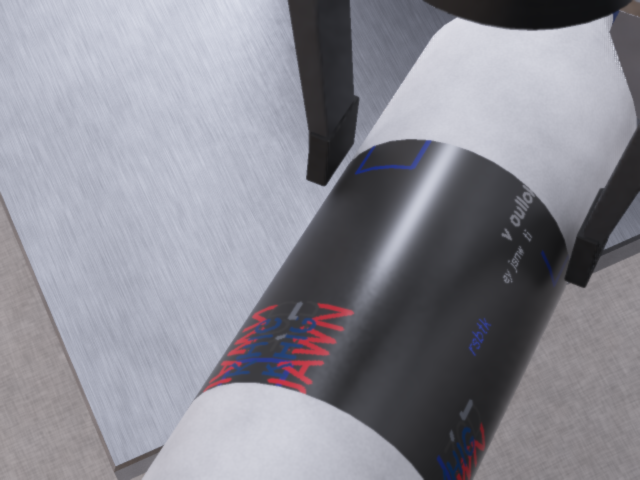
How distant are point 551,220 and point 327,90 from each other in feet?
0.283

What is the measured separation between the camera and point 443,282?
48.1 cm

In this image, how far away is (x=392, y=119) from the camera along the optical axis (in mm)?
544

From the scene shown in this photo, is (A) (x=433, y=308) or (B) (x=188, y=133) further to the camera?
(B) (x=188, y=133)

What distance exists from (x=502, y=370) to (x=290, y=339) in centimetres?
7.1

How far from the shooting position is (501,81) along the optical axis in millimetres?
541

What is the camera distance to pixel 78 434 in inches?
55.89

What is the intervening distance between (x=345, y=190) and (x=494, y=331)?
7.3cm

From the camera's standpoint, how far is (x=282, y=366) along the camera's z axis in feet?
1.497

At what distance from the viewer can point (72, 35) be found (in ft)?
2.829

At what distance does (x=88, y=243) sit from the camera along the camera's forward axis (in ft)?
2.680

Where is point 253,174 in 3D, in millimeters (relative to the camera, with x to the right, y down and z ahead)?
(-35, -35, 831)

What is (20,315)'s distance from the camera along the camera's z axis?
1.462m

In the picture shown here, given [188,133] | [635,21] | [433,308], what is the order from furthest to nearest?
[188,133] → [635,21] → [433,308]

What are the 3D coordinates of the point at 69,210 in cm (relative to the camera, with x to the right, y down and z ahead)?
(-13.2, -1.6, 82.4)

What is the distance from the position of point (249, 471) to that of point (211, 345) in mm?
369

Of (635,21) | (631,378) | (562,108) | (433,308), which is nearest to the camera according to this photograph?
(433,308)

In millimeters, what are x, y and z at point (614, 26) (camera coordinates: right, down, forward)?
(149, -108, 788)

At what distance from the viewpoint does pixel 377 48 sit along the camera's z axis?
85.9 cm

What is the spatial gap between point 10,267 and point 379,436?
108.1cm

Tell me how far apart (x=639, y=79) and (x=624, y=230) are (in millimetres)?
79

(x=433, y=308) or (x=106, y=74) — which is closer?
(x=433, y=308)
